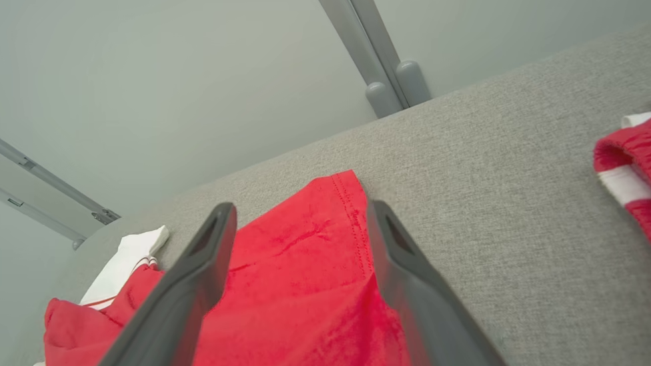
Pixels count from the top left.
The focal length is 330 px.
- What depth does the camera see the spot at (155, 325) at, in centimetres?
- Roughly 6.1 cm.
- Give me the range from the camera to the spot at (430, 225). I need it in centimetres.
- Roughly 20.3 cm.
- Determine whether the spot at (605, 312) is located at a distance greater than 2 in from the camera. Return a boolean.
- True
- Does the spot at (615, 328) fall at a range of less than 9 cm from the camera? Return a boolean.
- False
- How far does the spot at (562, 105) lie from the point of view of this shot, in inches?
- Roughly 8.7 in.
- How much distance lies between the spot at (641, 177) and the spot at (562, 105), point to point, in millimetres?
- Roughly 84 mm.
